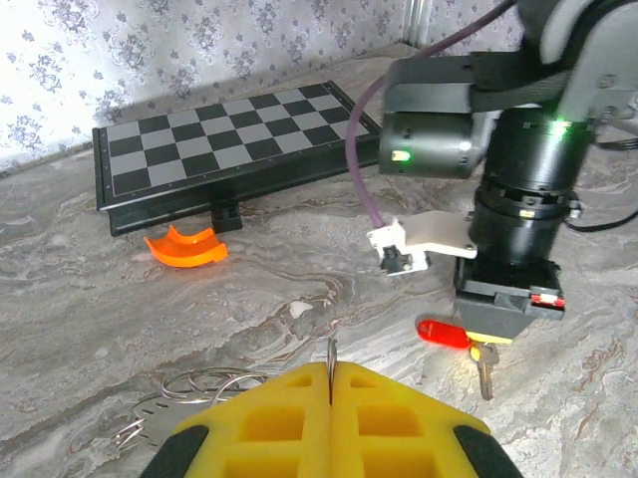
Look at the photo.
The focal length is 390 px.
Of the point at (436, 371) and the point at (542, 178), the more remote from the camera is the point at (436, 371).
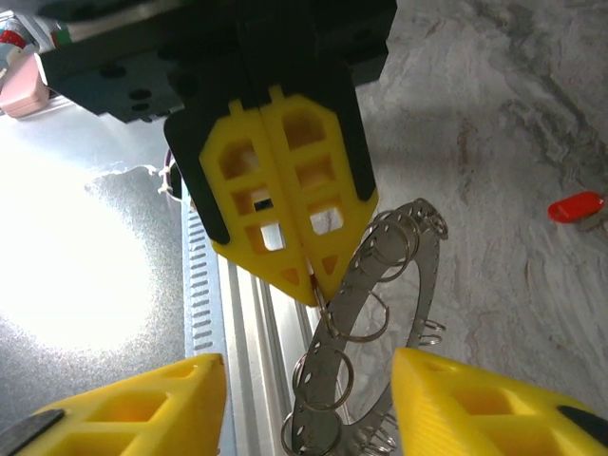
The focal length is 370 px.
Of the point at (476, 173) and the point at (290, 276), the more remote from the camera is the point at (476, 173).
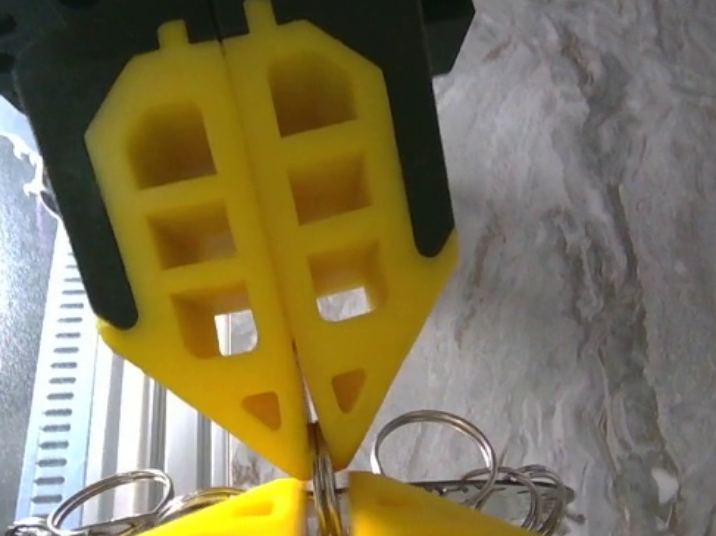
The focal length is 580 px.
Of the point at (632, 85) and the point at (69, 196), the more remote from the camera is the point at (632, 85).
